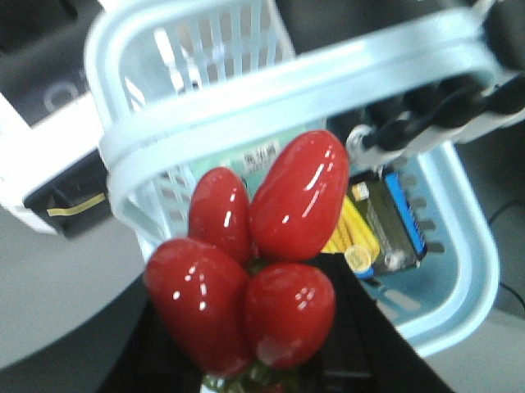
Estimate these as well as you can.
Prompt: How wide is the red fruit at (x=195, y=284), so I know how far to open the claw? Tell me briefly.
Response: The span of the red fruit at (x=195, y=284) from edge to edge is 0.7 in.

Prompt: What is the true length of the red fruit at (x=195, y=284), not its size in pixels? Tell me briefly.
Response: The true length of the red fruit at (x=195, y=284), not its pixel size, is 1.2 in.

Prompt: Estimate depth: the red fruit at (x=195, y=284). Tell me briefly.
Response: The distance from the camera to the red fruit at (x=195, y=284) is 3.1 in.

